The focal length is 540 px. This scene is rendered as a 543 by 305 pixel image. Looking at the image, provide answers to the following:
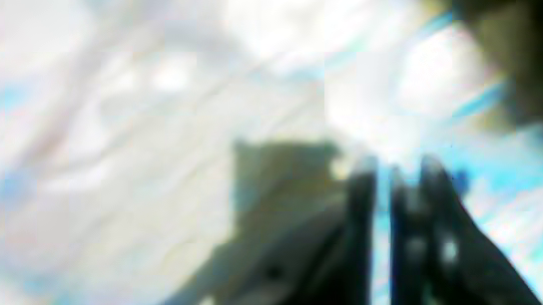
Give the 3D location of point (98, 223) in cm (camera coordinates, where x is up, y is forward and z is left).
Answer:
(-2.6, 20.4, 5.8)

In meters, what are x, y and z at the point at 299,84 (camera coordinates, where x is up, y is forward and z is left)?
(0.024, 0.198, -0.011)

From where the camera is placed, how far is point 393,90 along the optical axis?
197 millimetres

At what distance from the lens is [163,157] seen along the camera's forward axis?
0.662 ft

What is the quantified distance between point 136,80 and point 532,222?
154mm

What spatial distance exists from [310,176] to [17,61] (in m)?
0.100

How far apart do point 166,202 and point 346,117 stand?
0.070 m

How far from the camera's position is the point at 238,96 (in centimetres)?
19.9

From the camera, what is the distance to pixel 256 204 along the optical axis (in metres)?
0.202

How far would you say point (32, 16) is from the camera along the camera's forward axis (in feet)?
0.657

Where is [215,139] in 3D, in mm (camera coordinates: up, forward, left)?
(4, 201, 18)

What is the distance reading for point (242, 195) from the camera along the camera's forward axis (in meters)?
0.202

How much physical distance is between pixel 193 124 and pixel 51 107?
44 mm

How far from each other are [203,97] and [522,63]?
11.6 cm

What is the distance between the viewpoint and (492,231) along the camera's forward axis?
19.9cm

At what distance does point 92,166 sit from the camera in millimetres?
203

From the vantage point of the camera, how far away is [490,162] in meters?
0.197

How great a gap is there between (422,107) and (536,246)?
0.073m
